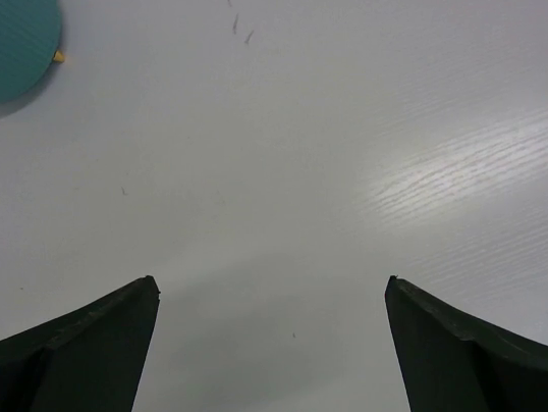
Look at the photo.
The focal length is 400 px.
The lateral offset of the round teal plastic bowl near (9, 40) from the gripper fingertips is 8.0 inches to the left.
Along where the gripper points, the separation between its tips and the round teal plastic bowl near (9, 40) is 9.0 inches.
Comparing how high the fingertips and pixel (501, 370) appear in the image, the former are higher.
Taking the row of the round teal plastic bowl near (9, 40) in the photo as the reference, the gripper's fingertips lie below it.
